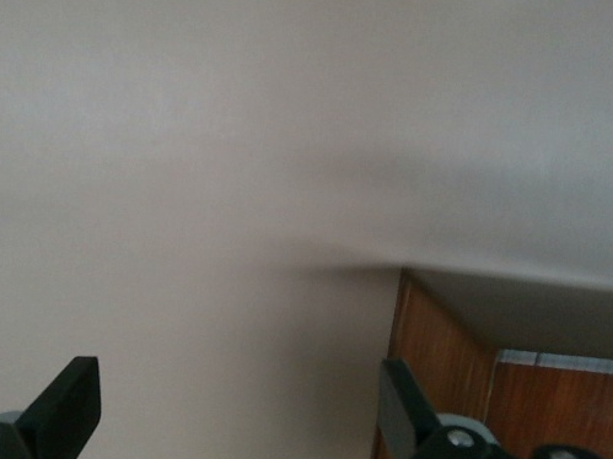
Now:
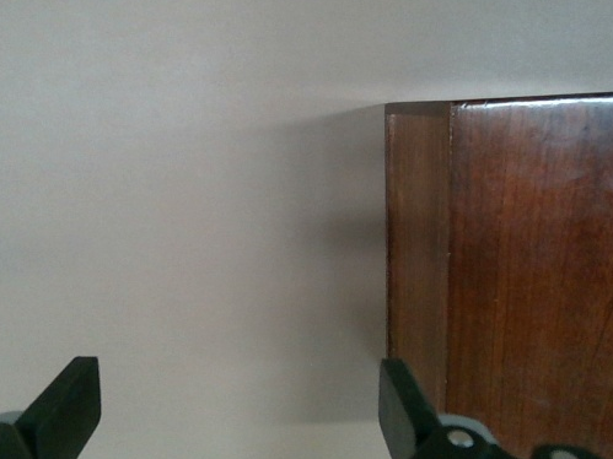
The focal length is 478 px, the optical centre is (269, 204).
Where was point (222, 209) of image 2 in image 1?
[211, 345]
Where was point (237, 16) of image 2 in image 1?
[263, 148]
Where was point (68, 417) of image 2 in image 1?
on the gripper
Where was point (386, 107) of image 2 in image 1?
[402, 270]
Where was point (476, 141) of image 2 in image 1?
[518, 399]
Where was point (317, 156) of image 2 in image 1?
[323, 306]
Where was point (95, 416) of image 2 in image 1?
on the gripper
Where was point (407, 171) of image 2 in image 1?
[421, 361]
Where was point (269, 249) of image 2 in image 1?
[254, 395]
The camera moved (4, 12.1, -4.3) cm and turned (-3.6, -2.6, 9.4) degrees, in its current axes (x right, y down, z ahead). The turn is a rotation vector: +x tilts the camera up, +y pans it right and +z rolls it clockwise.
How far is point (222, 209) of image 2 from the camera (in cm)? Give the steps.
In image 1: (211, 345)
Lens distortion: small
Corrected for the turn = (211, 345) rotated by (3.6, 2.6, -9.4) degrees = (254, 318)
Parallax in y = 318 - 209 = 109 px
Pixels from centre = 318 - 204 = 114 px
Depth = (focal length * move down - pixels from centre * move ahead) / parallax = (478 * 12.1 - 114 * (-4.3)) / 109 = (5783.8 - (-490.2)) / 109 = 6274 / 109 = 57.6 cm
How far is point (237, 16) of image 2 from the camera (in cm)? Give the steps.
In image 1: (263, 148)
Lens distortion: small
Corrected for the turn = (263, 148) rotated by (3.6, 2.6, -9.4) degrees = (273, 117)
Parallax in y = 117 - 16 = 101 px
Pixels from centre = 117 - 204 = -87 px
Depth = (focal length * move down - pixels from centre * move ahead) / parallax = (478 * 12.1 - (-87) * (-4.3)) / 101 = (5783.8 - 374.1) / 101 = 5409.7 / 101 = 53.6 cm
